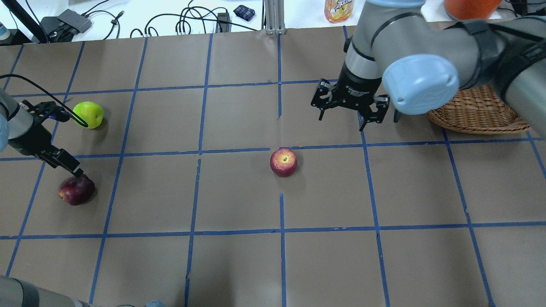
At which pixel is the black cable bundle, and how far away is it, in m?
(201, 14), 1.219 m
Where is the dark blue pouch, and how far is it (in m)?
(248, 14), 1.204 m
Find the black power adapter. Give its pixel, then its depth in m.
(220, 27), 1.161 m
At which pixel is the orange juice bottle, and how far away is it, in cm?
(335, 11), 114.3 cm
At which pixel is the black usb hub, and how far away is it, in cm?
(63, 27), 122.9 cm
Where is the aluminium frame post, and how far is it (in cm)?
(274, 9), 97.2 cm
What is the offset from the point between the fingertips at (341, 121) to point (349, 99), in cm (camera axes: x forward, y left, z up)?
-12.0, 1.1, 2.9
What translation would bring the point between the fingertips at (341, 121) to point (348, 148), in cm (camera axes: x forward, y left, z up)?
20.2, -6.5, -5.6
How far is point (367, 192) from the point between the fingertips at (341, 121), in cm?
25.5
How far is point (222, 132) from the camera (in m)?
0.916
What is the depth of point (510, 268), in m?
0.722
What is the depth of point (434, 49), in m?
0.349
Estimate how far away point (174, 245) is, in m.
0.785
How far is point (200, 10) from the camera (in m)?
1.242
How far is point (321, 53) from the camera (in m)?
1.027
